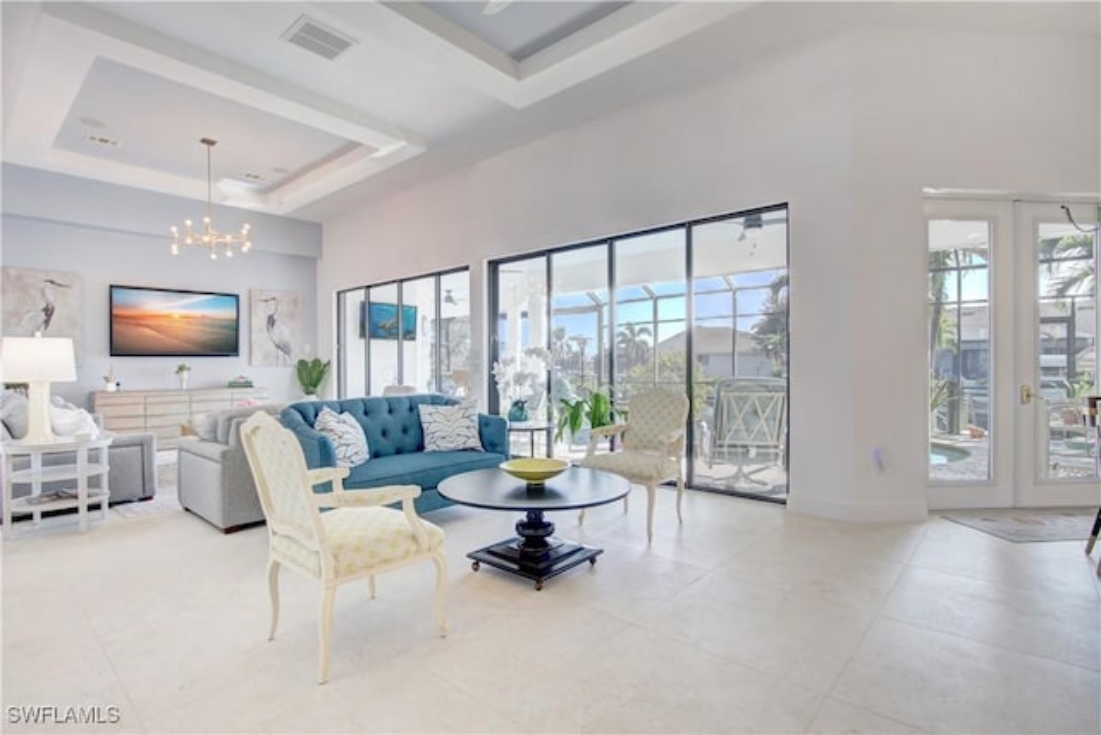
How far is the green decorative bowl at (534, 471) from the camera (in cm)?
298.2
